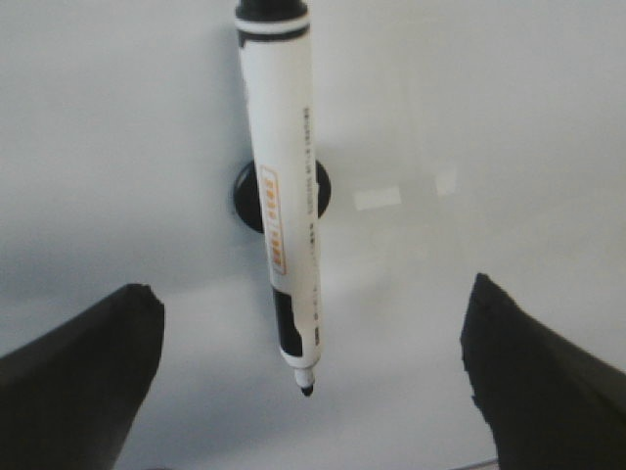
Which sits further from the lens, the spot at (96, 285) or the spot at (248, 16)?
the spot at (96, 285)
